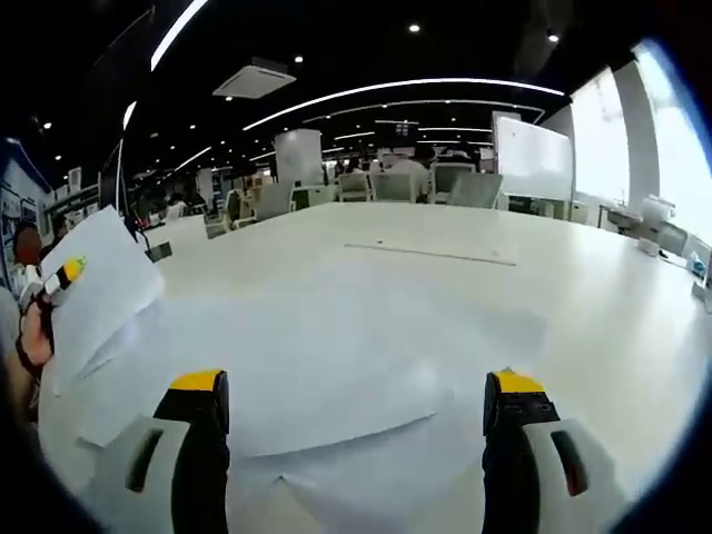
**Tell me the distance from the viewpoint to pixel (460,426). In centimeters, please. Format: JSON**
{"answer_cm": 9.9}

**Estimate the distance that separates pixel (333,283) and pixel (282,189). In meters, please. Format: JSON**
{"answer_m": 2.382}

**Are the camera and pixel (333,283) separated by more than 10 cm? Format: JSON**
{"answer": true}

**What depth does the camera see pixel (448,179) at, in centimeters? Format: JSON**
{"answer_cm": 199.6}

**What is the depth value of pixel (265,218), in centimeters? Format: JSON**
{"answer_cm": 236.0}

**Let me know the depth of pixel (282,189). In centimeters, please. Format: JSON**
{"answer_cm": 235.0}

